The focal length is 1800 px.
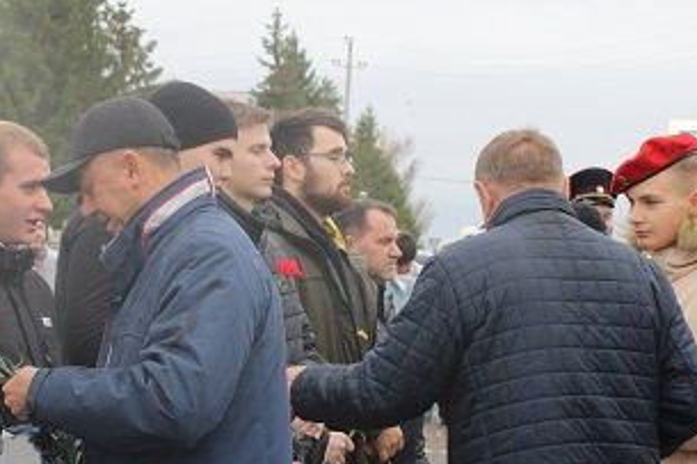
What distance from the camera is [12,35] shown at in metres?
60.4

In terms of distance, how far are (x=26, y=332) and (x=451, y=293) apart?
3.84 feet

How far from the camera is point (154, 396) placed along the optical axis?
376cm

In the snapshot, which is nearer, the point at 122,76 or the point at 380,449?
the point at 380,449

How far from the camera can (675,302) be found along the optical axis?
4.93 m

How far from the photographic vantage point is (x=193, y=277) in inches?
155

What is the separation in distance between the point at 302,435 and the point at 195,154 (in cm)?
89

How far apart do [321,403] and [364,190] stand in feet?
237

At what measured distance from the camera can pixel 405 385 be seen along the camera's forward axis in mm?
4736

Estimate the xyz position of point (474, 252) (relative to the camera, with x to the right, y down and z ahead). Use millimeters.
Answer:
(332, 55, 4757)

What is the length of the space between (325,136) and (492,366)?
2.10 metres

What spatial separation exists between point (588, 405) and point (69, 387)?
4.78ft

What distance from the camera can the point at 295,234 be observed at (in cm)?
619

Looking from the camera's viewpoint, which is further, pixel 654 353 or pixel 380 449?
pixel 380 449

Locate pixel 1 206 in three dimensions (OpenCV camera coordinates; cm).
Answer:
(-95, -7, 490)

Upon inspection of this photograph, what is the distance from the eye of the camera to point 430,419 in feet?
76.0

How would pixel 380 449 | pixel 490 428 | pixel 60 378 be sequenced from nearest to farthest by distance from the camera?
1. pixel 60 378
2. pixel 490 428
3. pixel 380 449

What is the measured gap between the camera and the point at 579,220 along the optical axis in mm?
4972

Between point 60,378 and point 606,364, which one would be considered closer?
point 60,378

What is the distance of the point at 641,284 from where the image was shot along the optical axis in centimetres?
483

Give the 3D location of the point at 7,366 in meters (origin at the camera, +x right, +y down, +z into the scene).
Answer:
(-0.83, 0.33, 4.37)

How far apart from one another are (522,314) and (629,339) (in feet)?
1.03

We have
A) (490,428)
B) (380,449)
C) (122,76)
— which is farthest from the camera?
(122,76)
